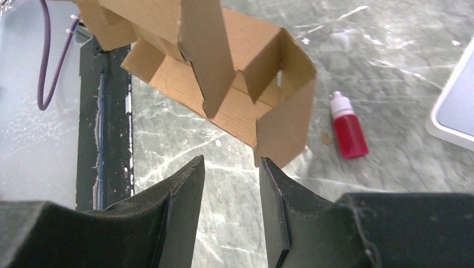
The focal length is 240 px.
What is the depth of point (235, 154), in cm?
25.8
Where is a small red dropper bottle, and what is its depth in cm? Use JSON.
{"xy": [347, 129], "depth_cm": 19.6}
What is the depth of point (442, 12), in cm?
19.9
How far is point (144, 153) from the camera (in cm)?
31.9
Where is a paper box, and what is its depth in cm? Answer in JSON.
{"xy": [224, 61], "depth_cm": 12.6}
